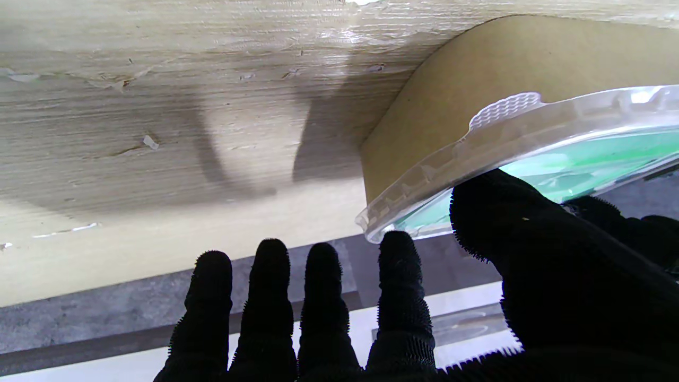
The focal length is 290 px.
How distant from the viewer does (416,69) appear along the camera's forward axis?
0.334 ft

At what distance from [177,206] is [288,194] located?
6.7 cm

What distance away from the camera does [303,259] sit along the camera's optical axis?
394 millimetres

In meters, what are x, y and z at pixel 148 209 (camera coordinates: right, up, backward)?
(-0.103, -0.009, -0.165)

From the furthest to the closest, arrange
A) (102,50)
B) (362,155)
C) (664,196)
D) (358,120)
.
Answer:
(664,196)
(362,155)
(358,120)
(102,50)

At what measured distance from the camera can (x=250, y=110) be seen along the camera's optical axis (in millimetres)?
102

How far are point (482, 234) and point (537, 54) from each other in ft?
0.182

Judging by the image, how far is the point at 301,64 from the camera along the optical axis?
0.087 metres

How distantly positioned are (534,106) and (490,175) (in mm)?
21

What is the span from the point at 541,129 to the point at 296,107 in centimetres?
7.6

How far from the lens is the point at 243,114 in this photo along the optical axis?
0.341ft

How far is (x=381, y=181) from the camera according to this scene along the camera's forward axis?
11.7 centimetres

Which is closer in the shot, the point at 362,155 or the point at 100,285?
the point at 362,155

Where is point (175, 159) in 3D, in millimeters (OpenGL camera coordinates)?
(-65, 14, -122)

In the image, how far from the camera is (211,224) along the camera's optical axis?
0.721ft

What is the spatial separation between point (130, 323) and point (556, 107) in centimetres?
43.7

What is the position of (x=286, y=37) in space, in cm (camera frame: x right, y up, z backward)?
(-1.1, 4.1, -7.7)

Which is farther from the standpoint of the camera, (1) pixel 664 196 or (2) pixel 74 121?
(1) pixel 664 196

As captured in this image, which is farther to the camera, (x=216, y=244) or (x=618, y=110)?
(x=216, y=244)

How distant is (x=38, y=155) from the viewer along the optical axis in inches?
3.87

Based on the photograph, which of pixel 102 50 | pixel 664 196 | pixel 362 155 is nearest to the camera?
pixel 102 50

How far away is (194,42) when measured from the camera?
0.237 ft

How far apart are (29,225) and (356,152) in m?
0.175
